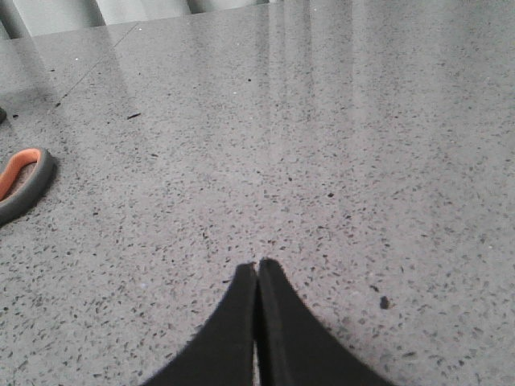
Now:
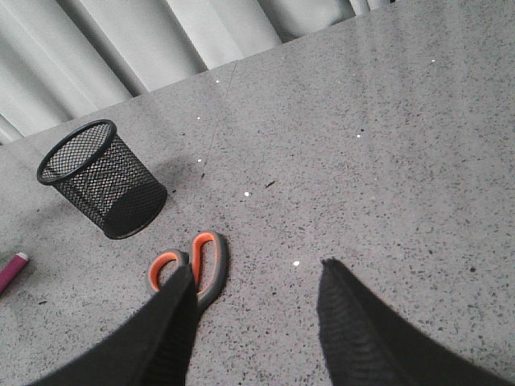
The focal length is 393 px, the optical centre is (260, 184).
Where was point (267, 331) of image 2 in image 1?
[69, 252]
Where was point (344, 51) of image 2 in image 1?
[250, 24]
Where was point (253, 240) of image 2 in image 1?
[91, 164]
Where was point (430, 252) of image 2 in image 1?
[290, 179]
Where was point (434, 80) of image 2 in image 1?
[329, 50]
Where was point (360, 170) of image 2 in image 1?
[237, 110]
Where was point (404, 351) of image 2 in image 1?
on the gripper
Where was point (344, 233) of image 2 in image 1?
[202, 161]
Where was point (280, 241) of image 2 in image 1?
[124, 165]
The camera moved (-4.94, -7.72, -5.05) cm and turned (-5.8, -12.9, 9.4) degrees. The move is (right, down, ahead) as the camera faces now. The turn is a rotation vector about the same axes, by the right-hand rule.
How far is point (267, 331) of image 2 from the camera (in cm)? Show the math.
Same point in image 1: (69, 252)
Lens distortion: small
Without the rotation = (69, 252) rotated by (5.8, 12.9, -9.4) degrees = (180, 229)
Parallax in y = 229 - 331 = -102 px
Pixels from centre = 229 - 184 = 45 px
Depth = (focal length * move down - pixels from centre * move ahead) / parallax = (393 * (-7.72) - 45 * (-5.05)) / (-102) = (-3033.96 - (-227.25)) / (-102) = -2806.71 / (-102) = 27.5 cm
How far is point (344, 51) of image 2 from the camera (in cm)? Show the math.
Same point in image 1: (250, 24)
Lens distortion: small
Without the rotation = (250, 24) rotated by (5.8, 12.9, -9.4) degrees = (310, -30)
Parallax in y = -30 - 51 = -81 px
Pixels from centre = -30 - 184 = -214 px
Depth = (focal length * move down - pixels from centre * move ahead) / parallax = (393 * (-7.72) - (-214) * (-5.05)) / (-81) = (-3033.96 - 1080.7) / (-81) = -4114.66 / (-81) = 50.8 cm
